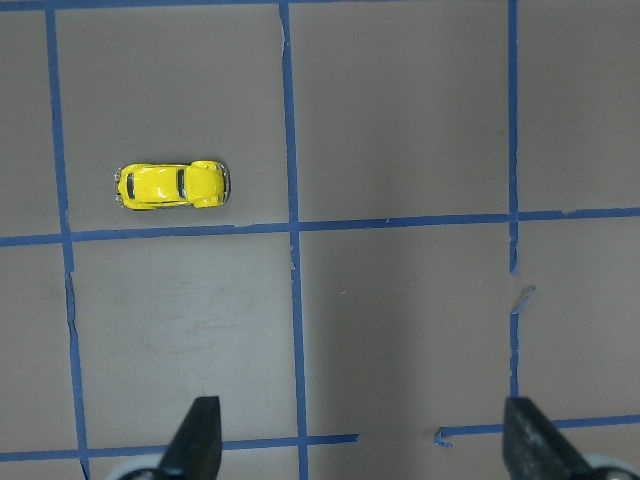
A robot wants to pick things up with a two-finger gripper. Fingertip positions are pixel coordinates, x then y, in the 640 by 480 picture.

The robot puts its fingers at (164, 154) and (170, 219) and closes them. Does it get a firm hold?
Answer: Yes

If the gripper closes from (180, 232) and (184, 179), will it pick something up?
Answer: No

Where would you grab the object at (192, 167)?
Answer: [[170, 156], [173, 216]]

